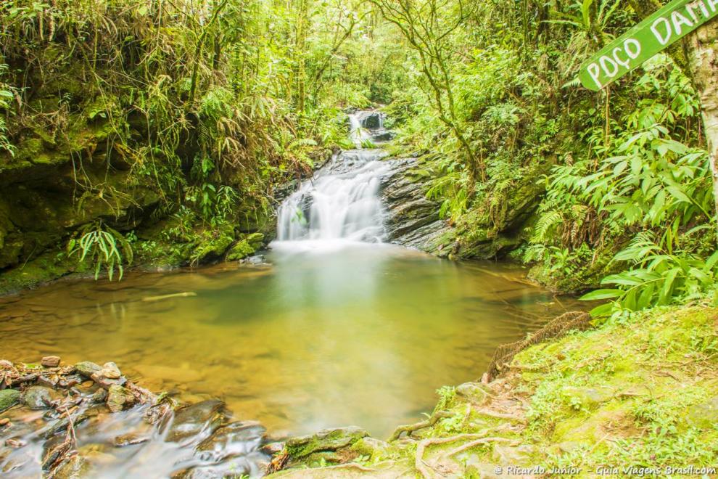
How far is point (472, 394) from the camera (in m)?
2.271
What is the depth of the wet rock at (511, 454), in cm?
141.0
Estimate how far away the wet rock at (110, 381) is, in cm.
311.3
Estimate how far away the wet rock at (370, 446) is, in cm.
189.0
